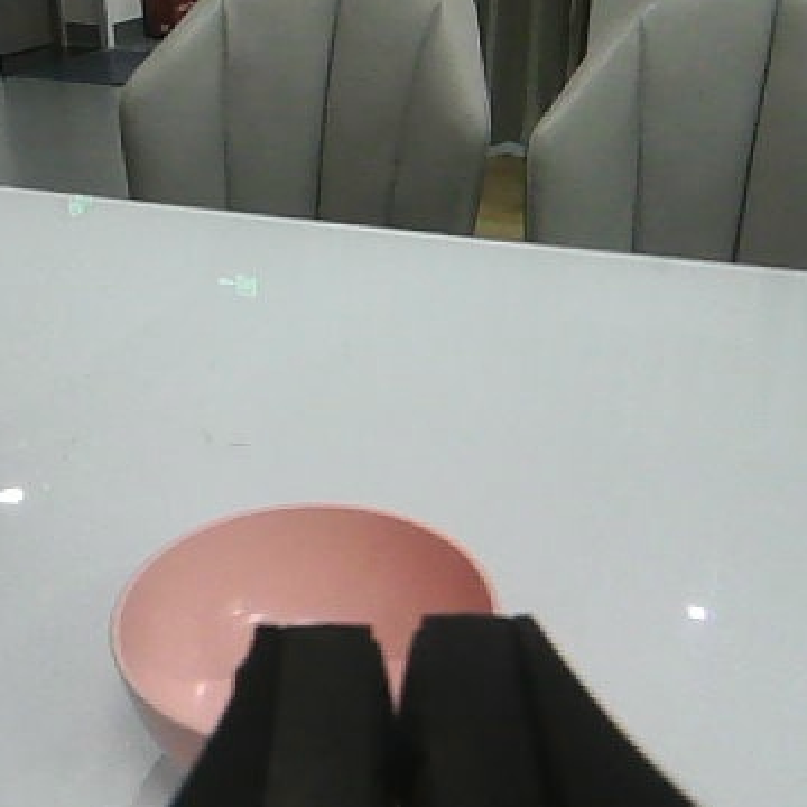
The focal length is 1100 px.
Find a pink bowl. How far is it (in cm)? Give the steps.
Pixel: (283, 563)
Edge pixels: (122, 671), (465, 552)
Size in pixels = sqrt((465 - 122)^2 + (671 - 552)^2) = 363 px
True size: about 13.5 cm
Depth = focal length * true size / size in pixels = 1100 * 13.5 / 363 = 40.9 cm
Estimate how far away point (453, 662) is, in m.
0.100
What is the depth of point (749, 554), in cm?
52.2
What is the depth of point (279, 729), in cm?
9.2
